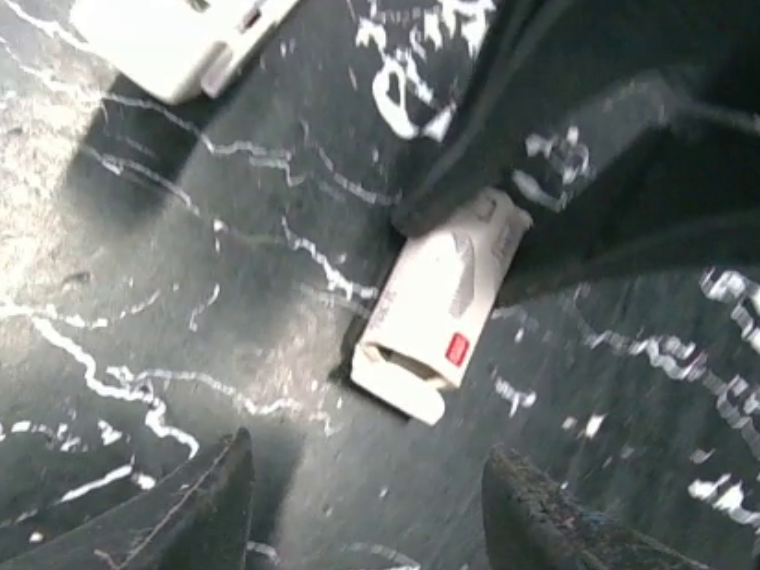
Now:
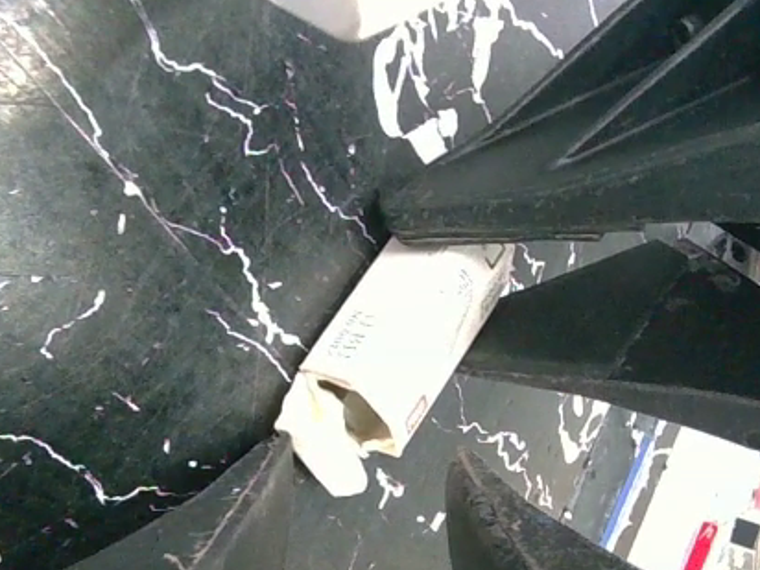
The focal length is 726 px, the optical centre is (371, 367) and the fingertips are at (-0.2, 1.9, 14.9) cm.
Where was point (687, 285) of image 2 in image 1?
[660, 155]
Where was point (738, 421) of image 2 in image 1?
[713, 241]
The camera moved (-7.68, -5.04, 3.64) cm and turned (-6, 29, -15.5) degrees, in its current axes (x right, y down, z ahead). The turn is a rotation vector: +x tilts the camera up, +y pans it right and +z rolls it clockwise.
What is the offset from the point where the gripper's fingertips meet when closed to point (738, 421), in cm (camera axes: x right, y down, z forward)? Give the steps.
In image 1: (713, 241)
Lens distortion: small
With the camera's turn undone = (713, 241) rotated by (6, -29, 15.5) degrees = (358, 219)
Shift in x = 358 - 738 = -380 px
Pixels from centre = 358 - 371 = -13 px
Depth = (focal length * move right - pixels from centre * move ahead) / shift = (726 * (-7.68) - (-13) * 3.64) / (-380) = (-5575.68 - (-47.32)) / (-380) = -5528.36 / (-380) = 14.5 cm
Right of the camera = (x - centre x) * depth / focal length = (738 - 371) * 14.5 / 726 = 7.3 cm
Down from the camera = (y - centre y) * depth / focal length = (421 - 367) * 14.5 / 726 = 1.1 cm
Offset = (right, down, depth) - fingertips = (7.3, 1.1, 14.5) - (-0.2, 1.9, 14.9) = (7.5, -0.8, -0.4) cm
Between the fingers? no
